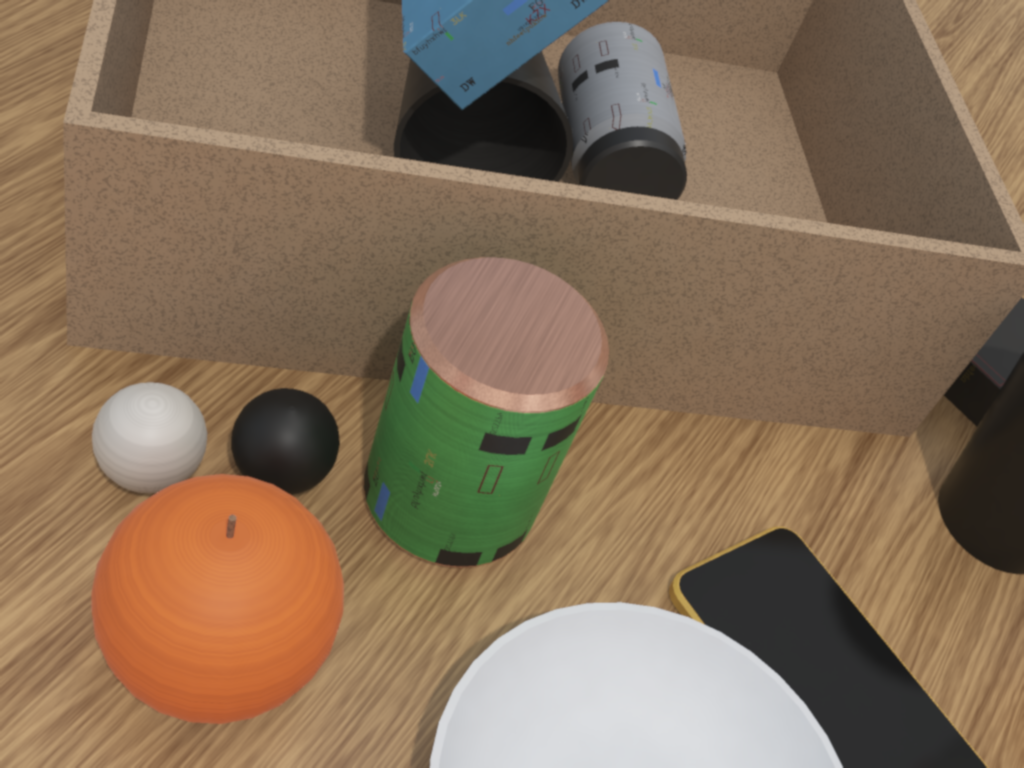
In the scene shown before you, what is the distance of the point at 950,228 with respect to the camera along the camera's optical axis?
23.42 inches

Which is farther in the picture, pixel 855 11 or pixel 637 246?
pixel 855 11

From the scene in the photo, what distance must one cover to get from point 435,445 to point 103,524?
0.14 meters

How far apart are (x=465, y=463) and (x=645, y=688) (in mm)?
115

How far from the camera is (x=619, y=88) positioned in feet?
2.12

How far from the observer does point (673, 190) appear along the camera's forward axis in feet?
2.13

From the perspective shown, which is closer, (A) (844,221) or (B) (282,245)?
(B) (282,245)

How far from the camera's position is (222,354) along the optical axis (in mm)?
542

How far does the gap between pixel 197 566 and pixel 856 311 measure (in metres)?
0.31

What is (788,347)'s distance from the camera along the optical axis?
0.56 metres

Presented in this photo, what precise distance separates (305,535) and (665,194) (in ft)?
1.03

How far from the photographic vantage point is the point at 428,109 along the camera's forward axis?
0.66m

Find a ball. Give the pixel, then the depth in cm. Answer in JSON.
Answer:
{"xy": [286, 440], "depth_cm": 47.9}

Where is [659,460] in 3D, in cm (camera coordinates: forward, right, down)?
(57.3, 6.7, 3.5)

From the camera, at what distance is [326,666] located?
1.529 ft

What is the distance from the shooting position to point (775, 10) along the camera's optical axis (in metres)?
0.77

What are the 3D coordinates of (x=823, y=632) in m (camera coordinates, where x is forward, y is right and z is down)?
(0.523, 0.130, 0.104)

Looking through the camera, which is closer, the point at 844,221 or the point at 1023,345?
the point at 1023,345
